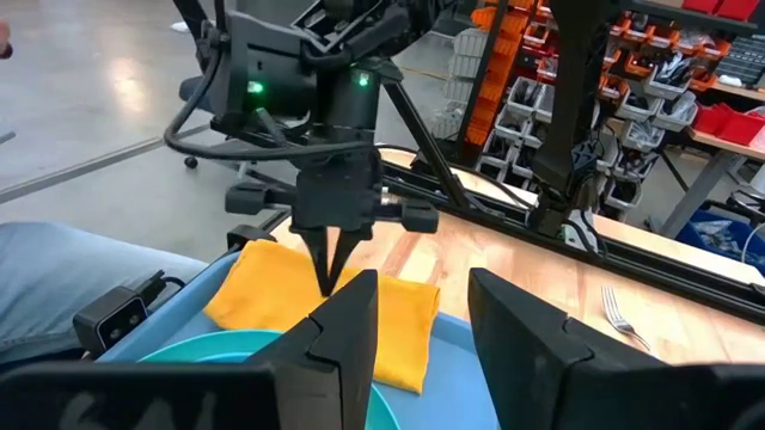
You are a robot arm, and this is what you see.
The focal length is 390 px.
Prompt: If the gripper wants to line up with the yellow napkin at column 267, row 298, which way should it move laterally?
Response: left

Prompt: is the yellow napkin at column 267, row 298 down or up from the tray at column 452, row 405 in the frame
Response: up

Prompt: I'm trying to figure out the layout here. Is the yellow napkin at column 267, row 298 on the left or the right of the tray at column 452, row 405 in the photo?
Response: left

